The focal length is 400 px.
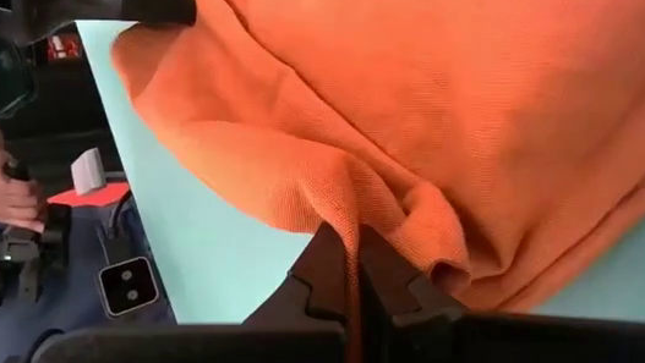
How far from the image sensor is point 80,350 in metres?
0.03

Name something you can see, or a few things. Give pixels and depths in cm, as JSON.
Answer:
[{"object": "towel", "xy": [375, 203], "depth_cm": 11.7}]

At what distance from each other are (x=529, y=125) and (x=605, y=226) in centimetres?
3.1

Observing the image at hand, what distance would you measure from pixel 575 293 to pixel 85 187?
1.10 metres

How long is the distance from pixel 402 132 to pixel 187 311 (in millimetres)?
277

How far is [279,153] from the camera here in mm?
126

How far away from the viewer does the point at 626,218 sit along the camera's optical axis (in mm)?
99

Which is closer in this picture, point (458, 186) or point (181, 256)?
point (458, 186)

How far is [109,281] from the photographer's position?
0.35 metres

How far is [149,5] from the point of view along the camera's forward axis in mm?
195

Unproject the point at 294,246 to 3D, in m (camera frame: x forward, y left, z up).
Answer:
(0.194, 0.014, -0.032)

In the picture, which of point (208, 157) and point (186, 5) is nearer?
point (208, 157)

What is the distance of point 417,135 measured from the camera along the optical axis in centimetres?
13.1

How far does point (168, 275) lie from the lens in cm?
35.6

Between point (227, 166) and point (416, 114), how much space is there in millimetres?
66

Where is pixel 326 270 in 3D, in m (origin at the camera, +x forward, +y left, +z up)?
(0.077, -0.001, -0.017)

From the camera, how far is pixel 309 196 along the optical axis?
0.373ft

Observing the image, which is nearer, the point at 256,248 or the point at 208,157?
the point at 208,157
